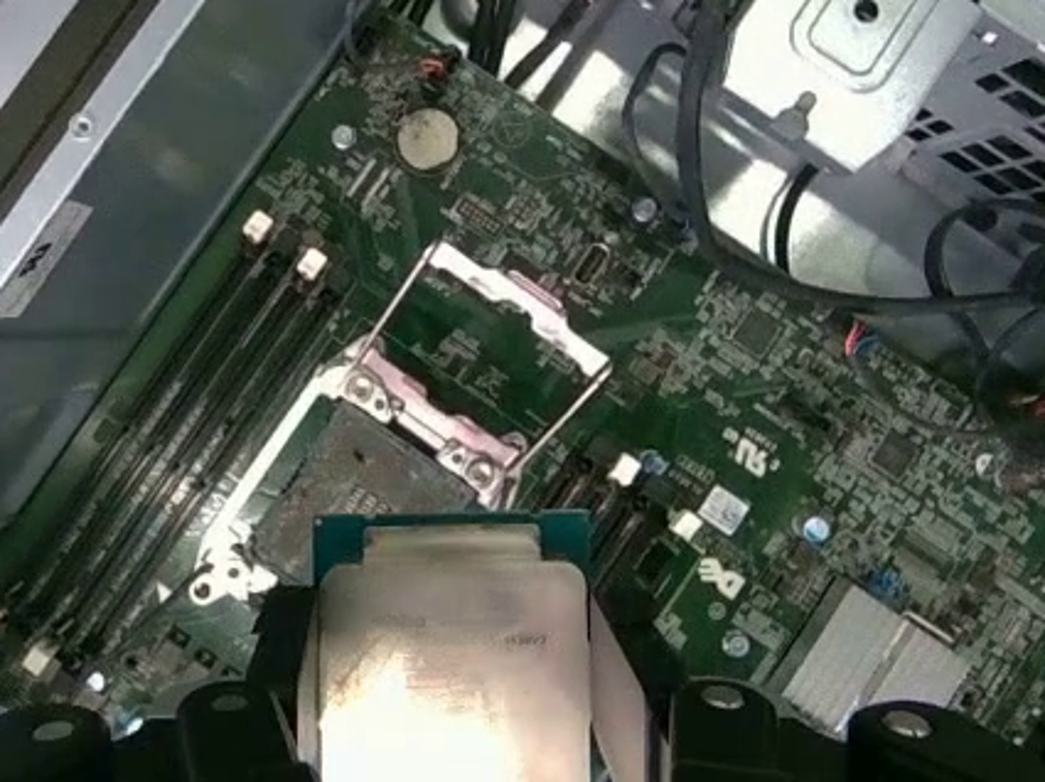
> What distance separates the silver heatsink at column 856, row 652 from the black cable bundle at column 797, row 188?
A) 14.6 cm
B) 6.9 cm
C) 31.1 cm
A
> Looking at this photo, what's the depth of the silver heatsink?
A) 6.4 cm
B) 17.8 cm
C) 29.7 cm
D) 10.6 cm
C
